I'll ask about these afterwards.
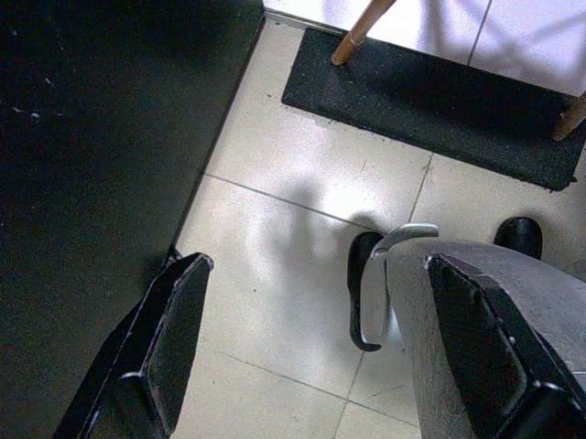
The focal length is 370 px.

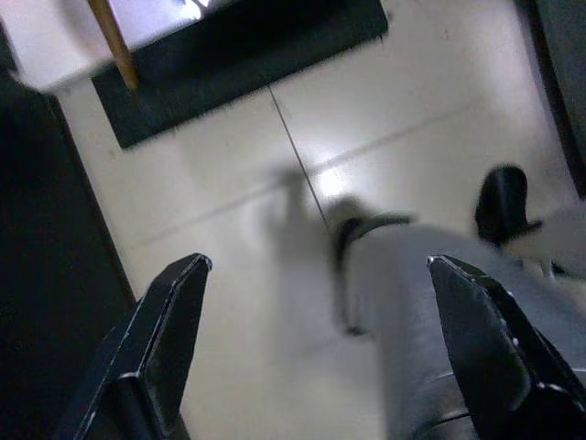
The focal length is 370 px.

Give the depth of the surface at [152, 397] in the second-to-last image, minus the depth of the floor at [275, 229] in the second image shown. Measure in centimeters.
-57.1 centimetres
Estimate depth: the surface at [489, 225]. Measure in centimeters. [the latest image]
61.0 centimetres
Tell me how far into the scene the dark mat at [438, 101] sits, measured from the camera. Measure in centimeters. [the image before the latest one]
57.8 centimetres
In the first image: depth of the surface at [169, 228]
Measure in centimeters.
58.2 centimetres
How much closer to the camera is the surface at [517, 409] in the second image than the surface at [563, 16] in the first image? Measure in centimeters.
48.7 centimetres
